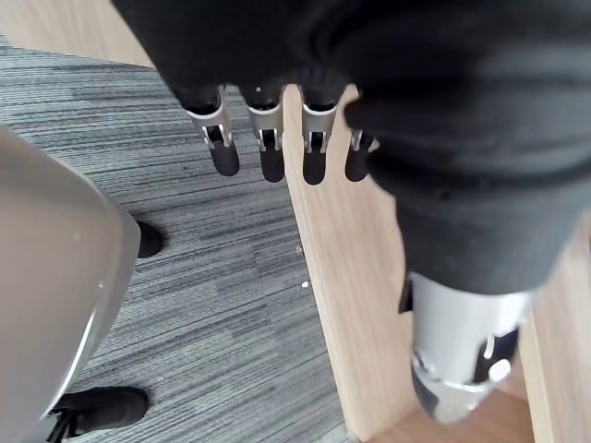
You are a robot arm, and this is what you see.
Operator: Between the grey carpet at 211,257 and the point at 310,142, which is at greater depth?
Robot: the grey carpet at 211,257
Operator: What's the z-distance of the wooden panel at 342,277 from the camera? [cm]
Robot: 60.9 centimetres
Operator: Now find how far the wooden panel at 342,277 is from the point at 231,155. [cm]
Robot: 49.0 centimetres
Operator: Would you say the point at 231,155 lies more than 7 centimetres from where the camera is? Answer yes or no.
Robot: yes
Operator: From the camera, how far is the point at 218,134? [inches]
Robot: 5.3 inches
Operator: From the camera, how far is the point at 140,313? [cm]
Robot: 51.0 centimetres
